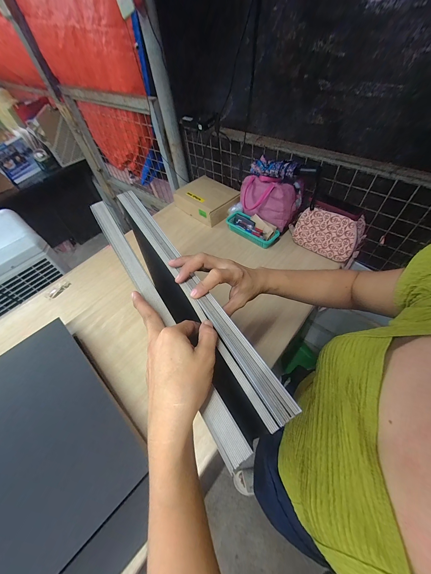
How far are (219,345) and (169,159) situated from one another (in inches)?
45.43

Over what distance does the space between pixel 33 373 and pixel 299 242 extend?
0.992m

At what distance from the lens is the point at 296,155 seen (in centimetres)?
76.5

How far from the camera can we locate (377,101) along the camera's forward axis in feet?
2.396

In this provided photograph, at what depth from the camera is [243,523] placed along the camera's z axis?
1.070m

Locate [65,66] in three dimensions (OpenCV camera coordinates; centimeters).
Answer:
(-86.7, -128.0, 124.3)

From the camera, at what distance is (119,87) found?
3.611ft

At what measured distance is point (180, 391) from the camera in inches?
7.07

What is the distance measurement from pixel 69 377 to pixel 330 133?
4.200 feet

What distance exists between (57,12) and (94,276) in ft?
4.184

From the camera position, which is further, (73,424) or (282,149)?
(282,149)

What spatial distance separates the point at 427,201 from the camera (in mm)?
634

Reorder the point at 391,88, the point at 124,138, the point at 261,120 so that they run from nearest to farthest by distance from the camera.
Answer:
the point at 391,88, the point at 261,120, the point at 124,138

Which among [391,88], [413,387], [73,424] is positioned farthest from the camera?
[391,88]

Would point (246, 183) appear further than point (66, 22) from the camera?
No

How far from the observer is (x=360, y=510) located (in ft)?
0.542

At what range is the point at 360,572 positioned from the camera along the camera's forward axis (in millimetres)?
154

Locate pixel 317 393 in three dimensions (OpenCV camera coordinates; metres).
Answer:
(0.120, 0.126, 0.254)

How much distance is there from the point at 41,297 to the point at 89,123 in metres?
1.408

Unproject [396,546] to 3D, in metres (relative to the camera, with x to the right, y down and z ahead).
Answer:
(0.119, 0.170, 0.141)

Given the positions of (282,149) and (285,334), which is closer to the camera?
(285,334)

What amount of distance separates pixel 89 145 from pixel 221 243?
5.420ft

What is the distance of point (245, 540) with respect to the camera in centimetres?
104.4
